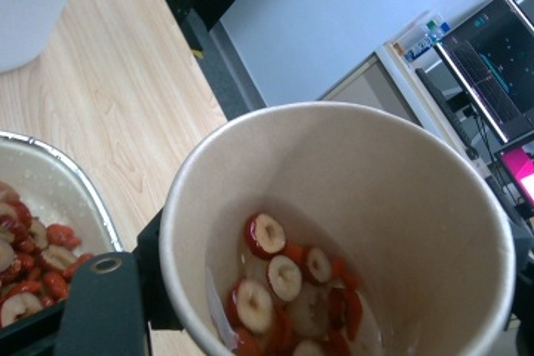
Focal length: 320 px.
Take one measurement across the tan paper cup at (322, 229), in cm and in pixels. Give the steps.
Real span ≈ 7.4 cm
Edge pixels: (160, 229), (508, 229)
Apparent span = 508 - 160 = 348 px
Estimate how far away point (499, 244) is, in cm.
6.9
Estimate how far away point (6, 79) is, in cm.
29.6
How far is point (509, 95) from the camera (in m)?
1.45
